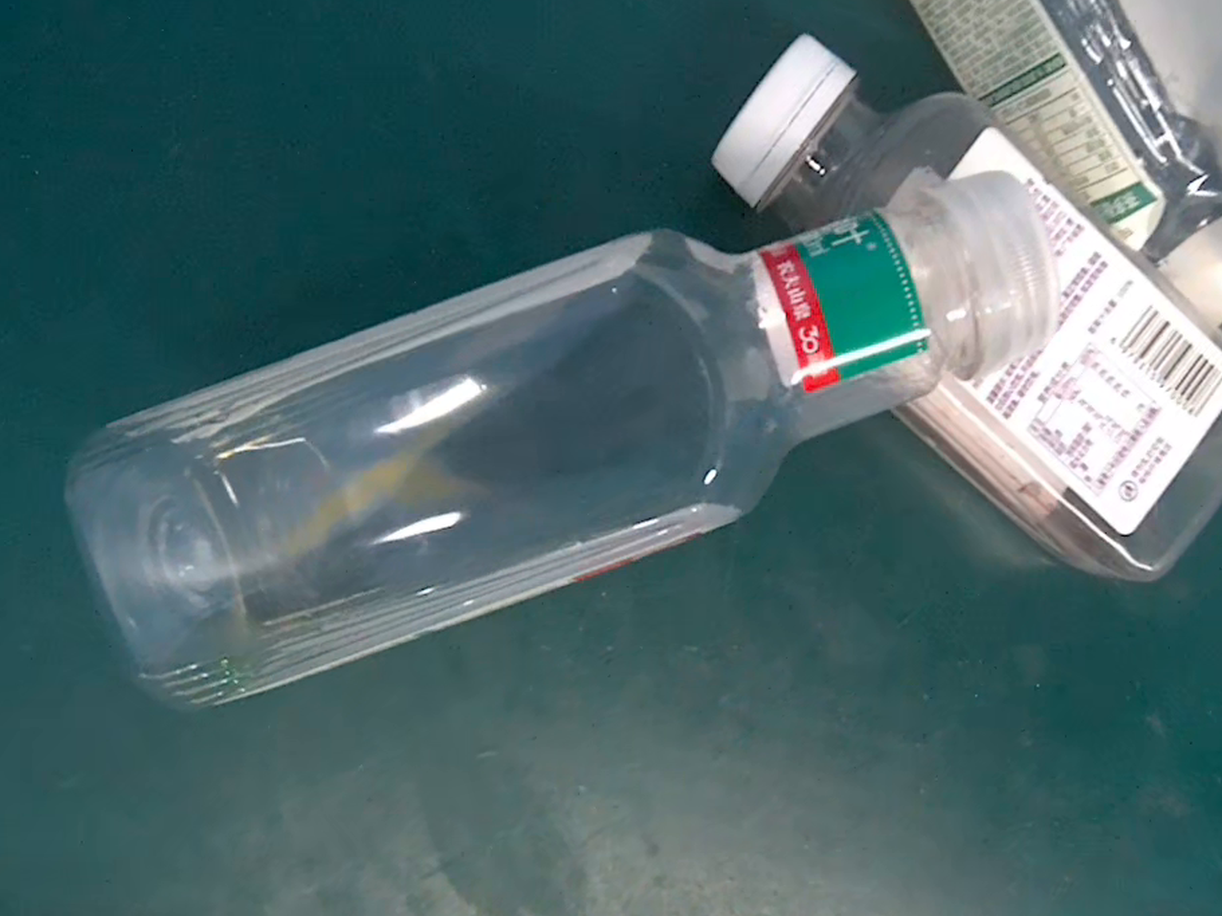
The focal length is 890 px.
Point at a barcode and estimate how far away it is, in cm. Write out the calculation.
Pixel: (1158, 344)
Edges: (1137, 322), (1212, 399)
Size in pixels = √((1212 − 1137)² + (399 − 322)²) = 107 px
Physical size ≈ 2.7 cm
Depth = focal length × physical size / size in pixels = 890 × 2.7 / 107 = 22.5 cm
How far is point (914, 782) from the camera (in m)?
0.26
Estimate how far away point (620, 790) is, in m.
0.25
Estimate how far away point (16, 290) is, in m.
0.23
